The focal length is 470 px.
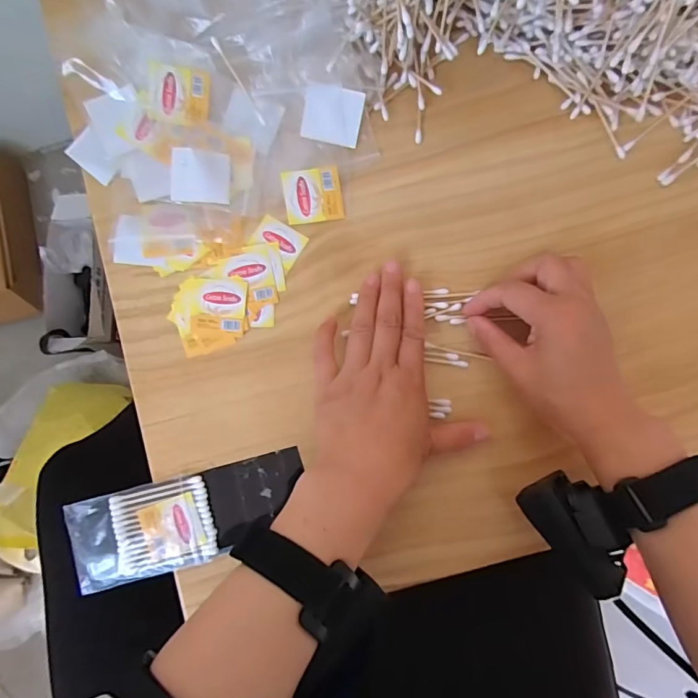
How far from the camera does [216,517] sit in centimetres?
34.5

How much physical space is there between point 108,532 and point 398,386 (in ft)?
0.788

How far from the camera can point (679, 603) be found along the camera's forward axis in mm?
245

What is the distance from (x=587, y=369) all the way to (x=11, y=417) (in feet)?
3.249

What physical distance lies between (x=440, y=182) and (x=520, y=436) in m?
0.203

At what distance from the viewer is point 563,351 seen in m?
0.283

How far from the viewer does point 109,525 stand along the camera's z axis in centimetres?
34.5

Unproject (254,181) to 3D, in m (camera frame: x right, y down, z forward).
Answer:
(-0.073, -0.129, 0.358)

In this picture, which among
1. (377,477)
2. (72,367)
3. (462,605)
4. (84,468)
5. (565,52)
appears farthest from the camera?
(72,367)

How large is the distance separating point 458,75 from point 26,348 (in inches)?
43.50

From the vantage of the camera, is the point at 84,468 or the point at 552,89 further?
the point at 84,468

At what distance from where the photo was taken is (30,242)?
920 millimetres

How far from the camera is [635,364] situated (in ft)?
1.133

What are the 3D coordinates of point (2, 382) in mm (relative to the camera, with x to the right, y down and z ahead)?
(-783, 76, 1051)

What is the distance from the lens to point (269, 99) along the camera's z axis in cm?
35.4

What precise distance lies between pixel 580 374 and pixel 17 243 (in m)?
1.007

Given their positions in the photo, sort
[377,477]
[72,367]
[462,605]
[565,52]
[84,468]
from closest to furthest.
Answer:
[377,477] → [565,52] → [462,605] → [84,468] → [72,367]

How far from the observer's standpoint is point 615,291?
351 millimetres

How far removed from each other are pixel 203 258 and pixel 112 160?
10.1cm

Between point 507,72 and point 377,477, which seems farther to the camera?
point 507,72

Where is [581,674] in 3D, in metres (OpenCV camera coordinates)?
(0.170, 0.238, 0.341)

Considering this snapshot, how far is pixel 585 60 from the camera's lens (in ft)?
1.113

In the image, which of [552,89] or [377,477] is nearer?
[377,477]
